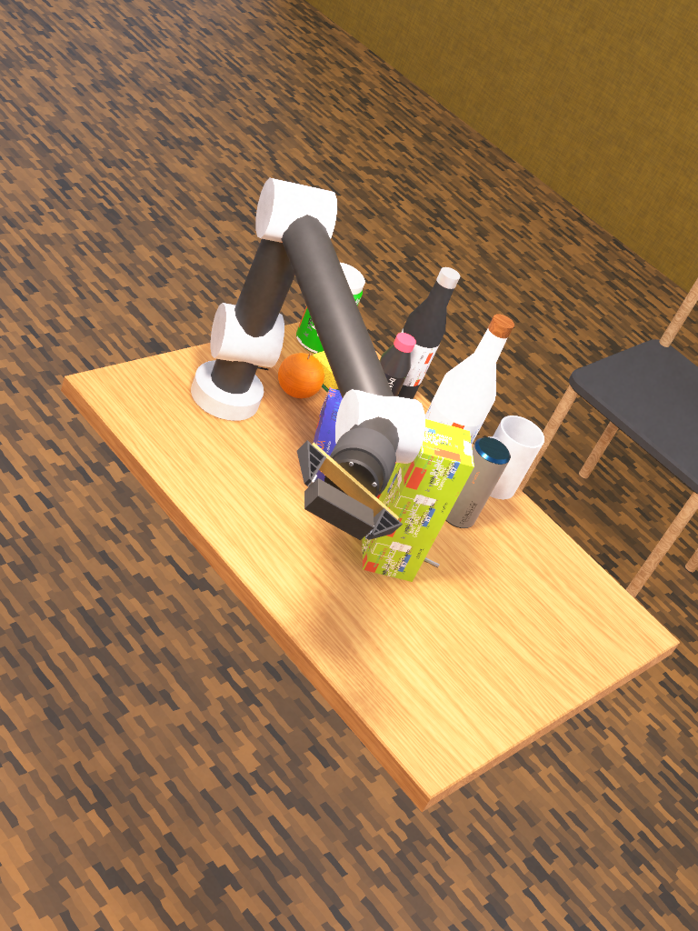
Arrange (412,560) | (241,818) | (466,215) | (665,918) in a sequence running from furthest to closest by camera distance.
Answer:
(466,215), (665,918), (241,818), (412,560)

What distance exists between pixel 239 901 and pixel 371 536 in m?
1.109

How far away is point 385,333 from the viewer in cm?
372.0

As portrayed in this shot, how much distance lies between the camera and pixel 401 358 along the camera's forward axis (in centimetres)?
189.4

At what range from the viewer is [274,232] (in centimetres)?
162.0

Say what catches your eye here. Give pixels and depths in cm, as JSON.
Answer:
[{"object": "can", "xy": [479, 481], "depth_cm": 176.9}, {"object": "box", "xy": [421, 501], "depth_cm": 161.9}]

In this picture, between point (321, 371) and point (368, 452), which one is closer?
point (368, 452)

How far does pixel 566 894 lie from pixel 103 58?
3183 millimetres

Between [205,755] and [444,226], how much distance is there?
2.406 meters

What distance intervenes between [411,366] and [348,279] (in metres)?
0.164

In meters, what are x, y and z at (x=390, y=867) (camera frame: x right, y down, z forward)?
(0.076, 0.740, 2.378)

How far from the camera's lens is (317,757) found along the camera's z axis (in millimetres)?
2509

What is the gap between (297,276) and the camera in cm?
160.4

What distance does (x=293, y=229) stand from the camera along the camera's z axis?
5.285ft

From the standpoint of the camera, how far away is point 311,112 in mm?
4639

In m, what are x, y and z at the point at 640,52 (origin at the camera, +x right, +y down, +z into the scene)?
(1.005, -1.425, 4.460)

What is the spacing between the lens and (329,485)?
1354 mm

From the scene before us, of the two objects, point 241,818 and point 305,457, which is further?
point 241,818
